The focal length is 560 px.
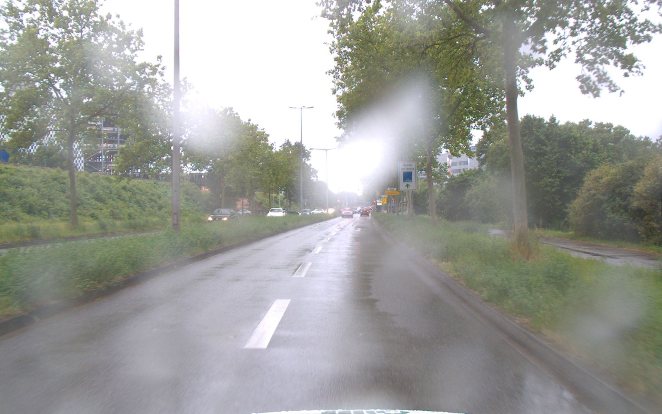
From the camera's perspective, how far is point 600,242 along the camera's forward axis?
21.8 meters

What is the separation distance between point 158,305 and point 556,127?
30614 mm

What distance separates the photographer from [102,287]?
9073 mm

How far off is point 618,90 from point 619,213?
10634mm

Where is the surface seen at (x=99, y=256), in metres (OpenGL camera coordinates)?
(-3.89, -0.83, -9.15)

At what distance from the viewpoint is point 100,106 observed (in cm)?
2859

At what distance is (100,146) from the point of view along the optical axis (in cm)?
3302

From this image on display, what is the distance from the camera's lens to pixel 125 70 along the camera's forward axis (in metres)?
25.7

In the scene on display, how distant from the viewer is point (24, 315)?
22.8 ft

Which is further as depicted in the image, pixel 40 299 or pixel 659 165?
pixel 659 165

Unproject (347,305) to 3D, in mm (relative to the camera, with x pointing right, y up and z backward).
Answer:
(161, -1484, -8476)

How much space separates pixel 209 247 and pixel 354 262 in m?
4.73

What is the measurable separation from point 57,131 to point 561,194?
94.0 ft

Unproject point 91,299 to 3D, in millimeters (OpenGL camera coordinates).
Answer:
(-3766, -1407, -8550)

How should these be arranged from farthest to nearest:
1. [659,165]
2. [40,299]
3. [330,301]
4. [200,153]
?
[200,153]
[659,165]
[330,301]
[40,299]

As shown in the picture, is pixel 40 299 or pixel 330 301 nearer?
pixel 40 299

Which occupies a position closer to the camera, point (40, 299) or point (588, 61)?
point (40, 299)

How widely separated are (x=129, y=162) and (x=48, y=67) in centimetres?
1730

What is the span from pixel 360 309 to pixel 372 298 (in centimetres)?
114

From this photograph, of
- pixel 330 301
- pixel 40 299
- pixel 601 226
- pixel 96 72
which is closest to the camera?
pixel 40 299

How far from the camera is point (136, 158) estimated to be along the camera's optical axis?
4248 centimetres

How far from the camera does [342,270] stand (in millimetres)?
12830

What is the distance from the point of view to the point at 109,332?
9330 millimetres
